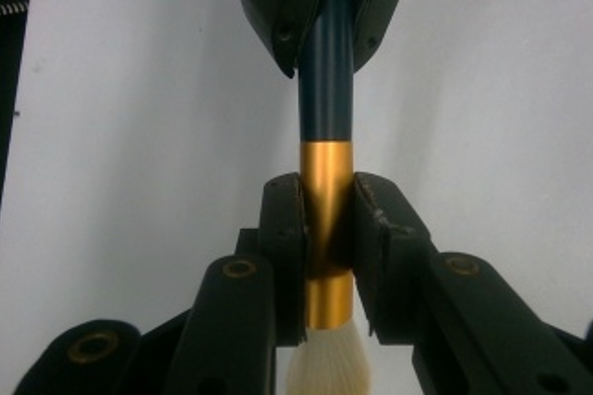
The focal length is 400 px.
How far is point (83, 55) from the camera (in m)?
0.159
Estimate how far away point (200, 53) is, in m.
0.160
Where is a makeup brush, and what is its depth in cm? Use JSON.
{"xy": [328, 366], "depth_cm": 9.6}
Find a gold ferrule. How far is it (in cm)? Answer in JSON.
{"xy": [326, 156], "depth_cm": 8.8}
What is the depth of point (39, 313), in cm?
16.2
